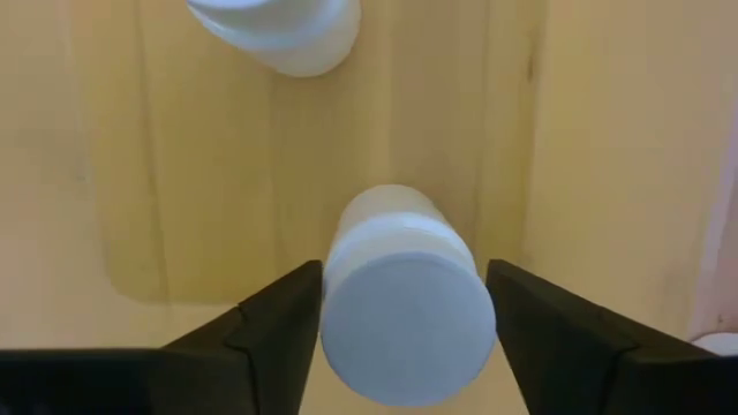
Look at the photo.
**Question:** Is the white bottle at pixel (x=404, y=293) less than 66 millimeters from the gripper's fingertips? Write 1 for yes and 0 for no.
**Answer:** 1

